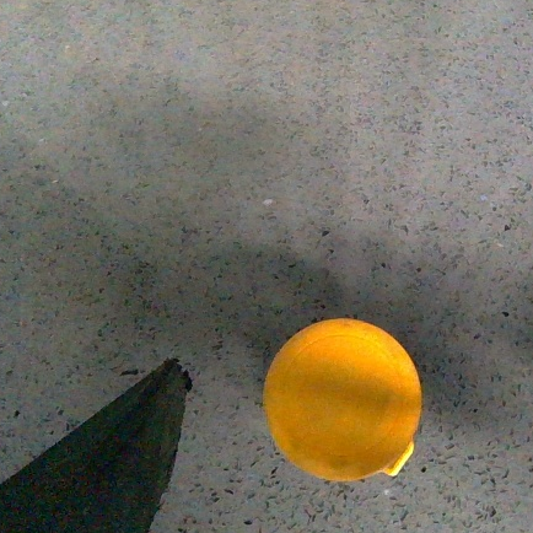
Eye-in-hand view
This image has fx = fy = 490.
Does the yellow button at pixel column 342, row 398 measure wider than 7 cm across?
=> nope
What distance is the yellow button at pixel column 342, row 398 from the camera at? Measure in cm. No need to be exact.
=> 11 cm
